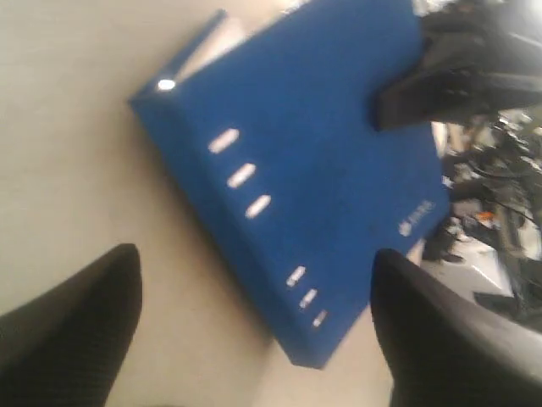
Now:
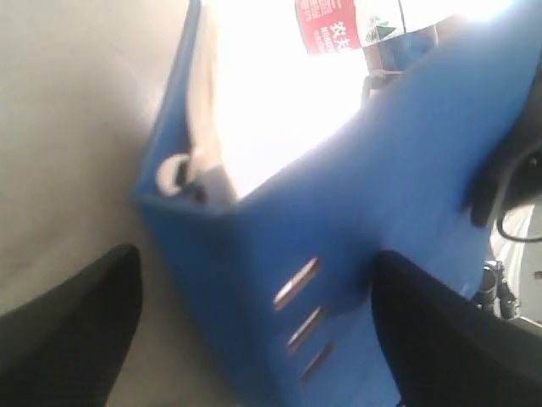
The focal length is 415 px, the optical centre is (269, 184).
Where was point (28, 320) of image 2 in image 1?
on the gripper
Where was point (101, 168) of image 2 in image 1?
[93, 124]
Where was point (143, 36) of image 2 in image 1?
[142, 18]
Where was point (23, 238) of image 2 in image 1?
[17, 170]
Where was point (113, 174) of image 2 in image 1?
[104, 130]
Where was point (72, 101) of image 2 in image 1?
[67, 68]
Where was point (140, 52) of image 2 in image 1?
[137, 32]
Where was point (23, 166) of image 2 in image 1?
[19, 115]
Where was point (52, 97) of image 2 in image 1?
[48, 63]
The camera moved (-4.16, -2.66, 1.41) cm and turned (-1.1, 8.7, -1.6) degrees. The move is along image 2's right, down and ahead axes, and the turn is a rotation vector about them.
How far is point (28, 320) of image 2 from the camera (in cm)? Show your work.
Match in image 1: it moves with the camera, so can't triangulate
Estimated depth ≈ 7.8 cm
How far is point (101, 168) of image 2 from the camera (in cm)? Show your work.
Match in image 1: (93, 124)
Lens distortion: small
Without the rotation = (93, 124) rotated by (1.1, -8.7, 1.6) degrees = (14, 104)
Parallax in x = 14 - 101 = -87 px
Pixels from centre = 14 - 269 = -255 px
Depth = (focal length × move right - pixels from centre × move ahead) / parallax = (415 × (-4.16) - (-255) × 1.41) / (-87) = (-1726.4 - (-359.55)) / (-87) = -1366.85 / (-87) = 15.7 cm
